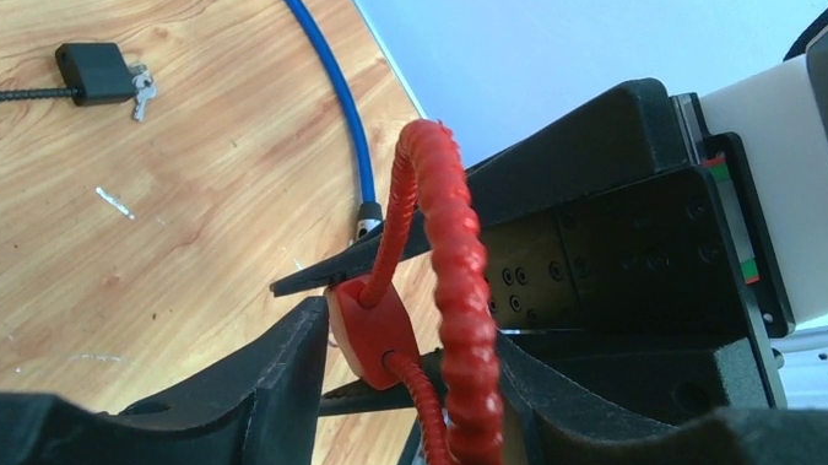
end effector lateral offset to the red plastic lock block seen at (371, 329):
Left: 0.2 inches.
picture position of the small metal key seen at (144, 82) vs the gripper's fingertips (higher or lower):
Higher.
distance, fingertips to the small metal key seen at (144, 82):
11.0 inches.
